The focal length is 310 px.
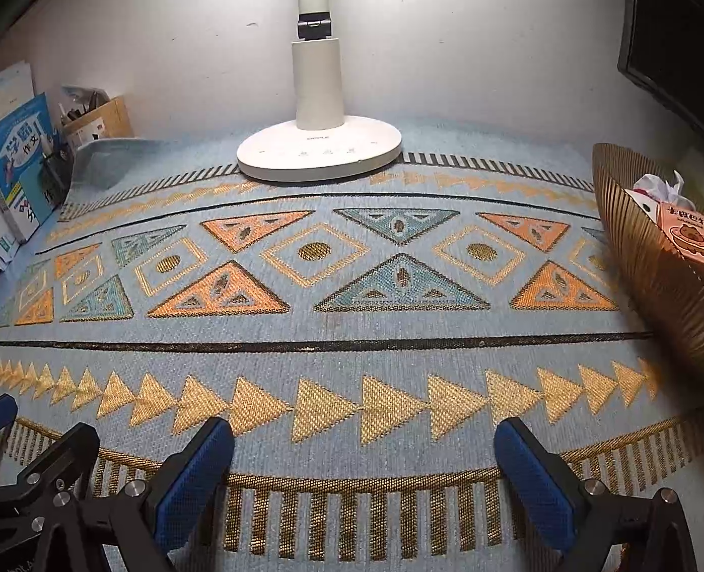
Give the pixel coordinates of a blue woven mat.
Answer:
(338,327)

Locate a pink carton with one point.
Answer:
[691, 241]

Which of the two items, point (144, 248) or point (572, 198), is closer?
point (144, 248)

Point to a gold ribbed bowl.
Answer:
(671,297)

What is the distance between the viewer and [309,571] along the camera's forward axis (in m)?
0.07

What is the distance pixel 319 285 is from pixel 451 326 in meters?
0.07

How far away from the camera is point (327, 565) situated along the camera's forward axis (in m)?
0.07

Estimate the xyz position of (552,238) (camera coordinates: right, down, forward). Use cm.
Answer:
(14.0, -3.8, 18.6)

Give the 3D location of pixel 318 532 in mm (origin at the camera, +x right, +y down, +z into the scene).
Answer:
(-12, 80, 78)

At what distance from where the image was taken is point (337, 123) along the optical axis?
0.29 m

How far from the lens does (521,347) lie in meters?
0.13

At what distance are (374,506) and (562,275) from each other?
0.17m

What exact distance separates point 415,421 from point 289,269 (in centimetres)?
10.1

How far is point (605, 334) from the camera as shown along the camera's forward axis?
0.13 metres

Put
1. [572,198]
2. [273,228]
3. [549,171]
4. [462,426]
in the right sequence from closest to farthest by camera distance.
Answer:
[462,426] → [273,228] → [572,198] → [549,171]

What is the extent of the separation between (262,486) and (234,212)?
0.599 ft

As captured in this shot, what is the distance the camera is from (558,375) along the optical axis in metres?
0.12

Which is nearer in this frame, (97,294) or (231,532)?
(231,532)

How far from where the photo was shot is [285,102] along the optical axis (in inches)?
12.79

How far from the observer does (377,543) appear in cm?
7.5
